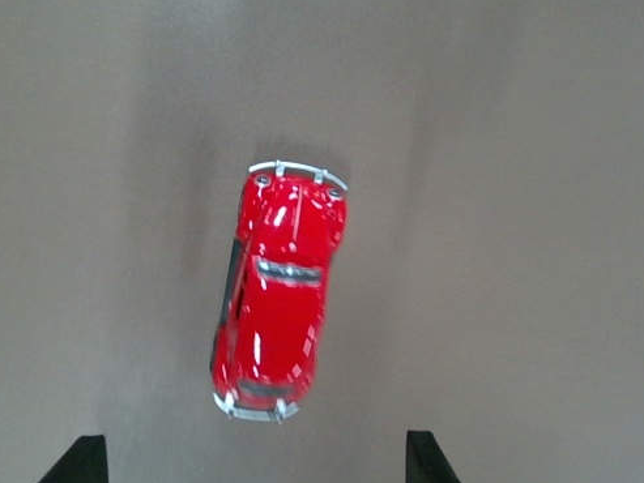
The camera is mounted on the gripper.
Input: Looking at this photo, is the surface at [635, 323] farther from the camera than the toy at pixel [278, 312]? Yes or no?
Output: Yes
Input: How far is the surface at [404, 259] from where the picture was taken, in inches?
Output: The z-distance from the camera to the surface at [404, 259] is 9.4 in.
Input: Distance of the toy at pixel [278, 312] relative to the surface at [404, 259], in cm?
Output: Straight-line distance, the surface at [404, 259] to the toy at pixel [278, 312]: 7.2 cm.
